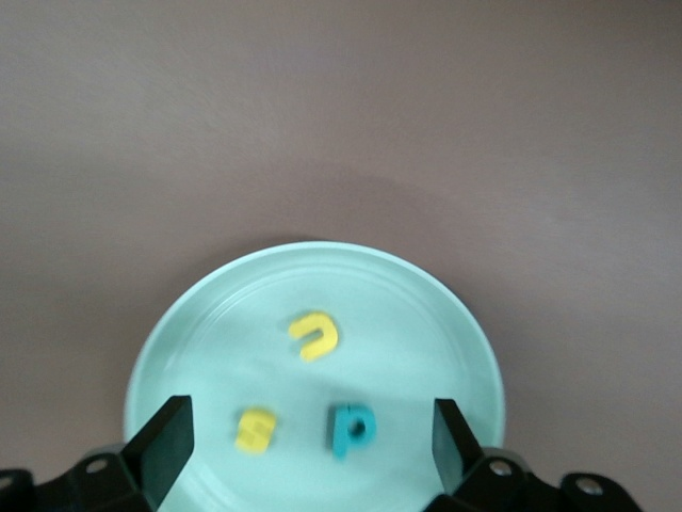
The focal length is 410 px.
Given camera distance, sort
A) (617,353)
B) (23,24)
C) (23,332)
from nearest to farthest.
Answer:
1. (23,24)
2. (23,332)
3. (617,353)

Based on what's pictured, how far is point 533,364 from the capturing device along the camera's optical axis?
0.817 feet

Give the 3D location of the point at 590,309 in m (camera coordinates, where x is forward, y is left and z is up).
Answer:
(0.246, -0.149, -0.031)

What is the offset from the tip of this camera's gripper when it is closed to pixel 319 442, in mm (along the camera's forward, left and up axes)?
(79, 4, -49)

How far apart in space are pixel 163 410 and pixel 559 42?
0.858 ft

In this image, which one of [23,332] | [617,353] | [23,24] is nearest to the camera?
[23,24]

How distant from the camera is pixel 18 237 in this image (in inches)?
8.80

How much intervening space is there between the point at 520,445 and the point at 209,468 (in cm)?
19.0

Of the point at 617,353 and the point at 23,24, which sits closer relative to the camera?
the point at 23,24

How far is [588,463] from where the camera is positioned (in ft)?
0.850

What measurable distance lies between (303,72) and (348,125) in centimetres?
3.7

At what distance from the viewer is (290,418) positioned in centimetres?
24.0

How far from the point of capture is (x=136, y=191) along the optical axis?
22.4cm

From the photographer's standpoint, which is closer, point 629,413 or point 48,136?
point 48,136

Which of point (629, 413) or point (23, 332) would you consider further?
point (629, 413)

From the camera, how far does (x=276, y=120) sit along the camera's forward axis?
22.2 centimetres

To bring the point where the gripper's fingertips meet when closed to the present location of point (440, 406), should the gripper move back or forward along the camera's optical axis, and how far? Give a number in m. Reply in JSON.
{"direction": "back", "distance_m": 0.026}

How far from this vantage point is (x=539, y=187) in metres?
0.235

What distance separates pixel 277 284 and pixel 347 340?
0.168 feet

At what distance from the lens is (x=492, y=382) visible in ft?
0.730

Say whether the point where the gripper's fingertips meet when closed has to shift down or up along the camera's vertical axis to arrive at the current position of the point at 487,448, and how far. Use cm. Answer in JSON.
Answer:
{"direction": "down", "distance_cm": 3.9}

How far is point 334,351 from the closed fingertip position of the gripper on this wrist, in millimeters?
73

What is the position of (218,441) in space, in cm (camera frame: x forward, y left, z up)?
(23.8, 7.2, -10.6)

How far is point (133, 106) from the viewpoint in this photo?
218 millimetres

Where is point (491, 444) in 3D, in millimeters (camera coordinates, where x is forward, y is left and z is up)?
(227, -82, -103)

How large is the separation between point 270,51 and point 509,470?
0.215 metres

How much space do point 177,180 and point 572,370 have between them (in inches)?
10.15
